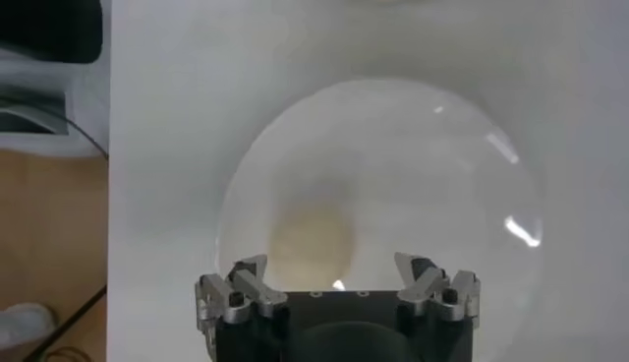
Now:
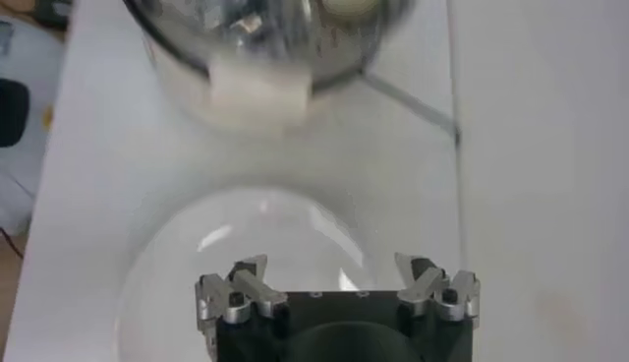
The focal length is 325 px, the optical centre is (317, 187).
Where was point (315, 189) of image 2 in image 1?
[452, 81]
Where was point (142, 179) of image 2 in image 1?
[223, 72]
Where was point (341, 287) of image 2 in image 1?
[483, 216]
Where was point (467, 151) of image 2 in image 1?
out of view
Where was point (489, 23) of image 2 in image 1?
out of view
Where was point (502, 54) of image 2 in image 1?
out of view
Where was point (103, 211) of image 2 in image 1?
[182, 116]
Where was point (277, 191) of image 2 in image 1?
[400, 84]
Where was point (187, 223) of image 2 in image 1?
[284, 129]
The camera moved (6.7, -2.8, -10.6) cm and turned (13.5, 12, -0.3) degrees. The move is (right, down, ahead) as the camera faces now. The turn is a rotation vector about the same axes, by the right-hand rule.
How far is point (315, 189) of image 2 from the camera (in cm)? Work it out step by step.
In image 1: (452, 81)
Lens distortion: small
Corrected for the turn = (452, 81) rotated by (-13.5, -12, 0.3) degrees = (374, 165)
Disparity in x = 374 - 315 = 59 px
Pixels from centre = 374 - 317 = 57 px
Depth = (focal length * move right - pixels from centre * move ahead) / disparity = (325 * 6.7 - 57 * (-10.6)) / 59 = (2177.5 - (-604.2)) / 59 = 2781.7 / 59 = 47.1 cm
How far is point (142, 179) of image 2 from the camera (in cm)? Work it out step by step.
In image 1: (223, 72)
Lens distortion: small
Corrected for the turn = (223, 72) rotated by (-13.5, -12, 0.3) degrees = (151, 146)
Disparity in y = 146 - 179 = -33 px
Pixels from centre = 146 - 187 = -41 px
Depth = (focal length * move down - pixels from centre * move ahead) / disparity = (325 * (-2.8) - (-41) * (-10.6)) / (-33) = (-910 - 434.6) / (-33) = -1344.6 / (-33) = 40.7 cm
